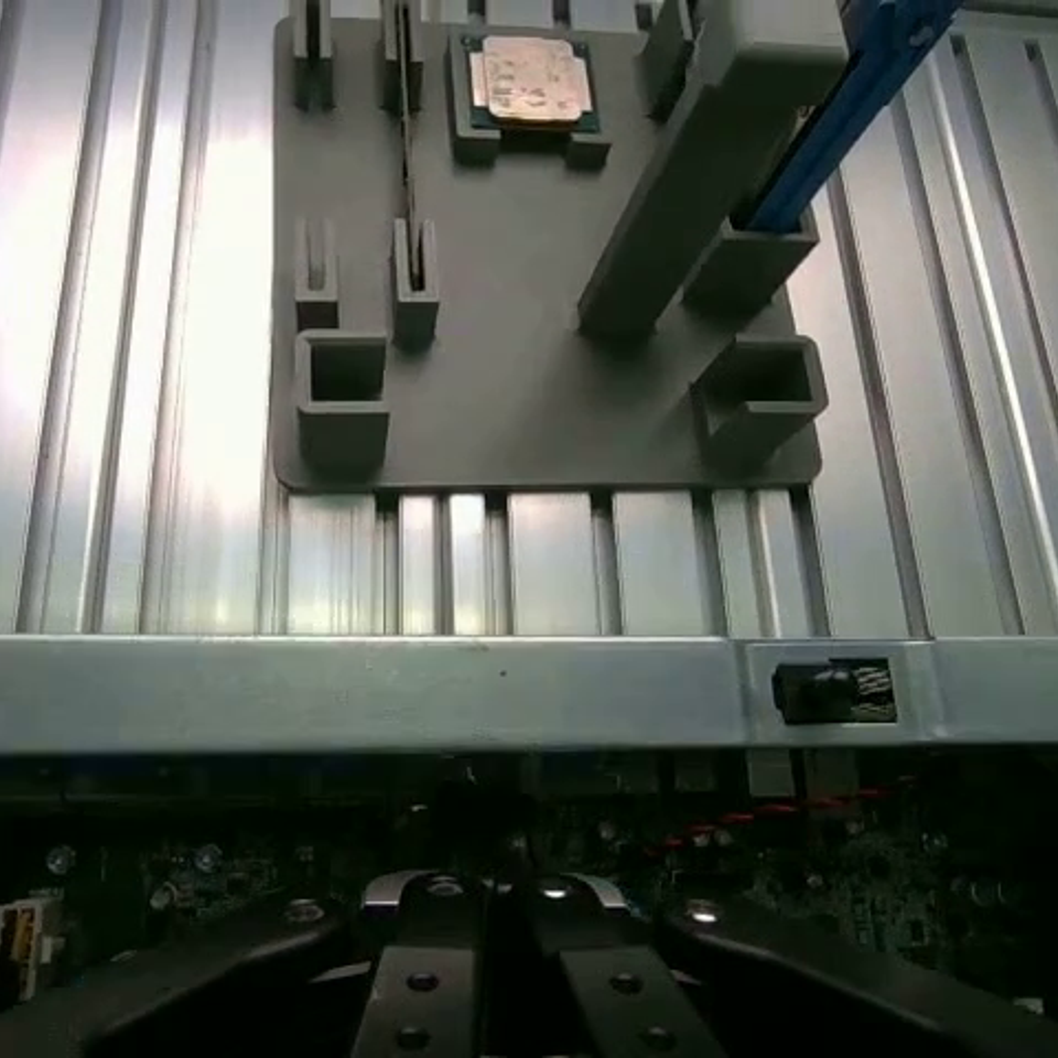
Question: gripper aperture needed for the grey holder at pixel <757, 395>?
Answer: 5 cm

